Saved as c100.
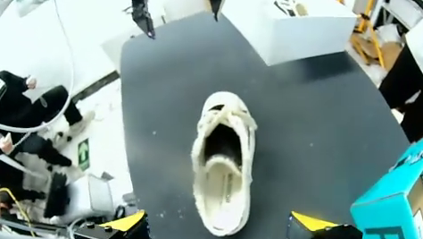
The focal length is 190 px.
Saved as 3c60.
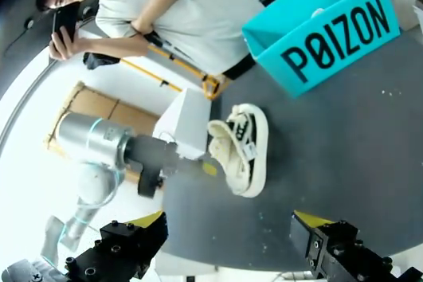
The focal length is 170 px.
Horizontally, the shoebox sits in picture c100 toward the right.
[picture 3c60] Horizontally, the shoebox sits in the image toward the right.
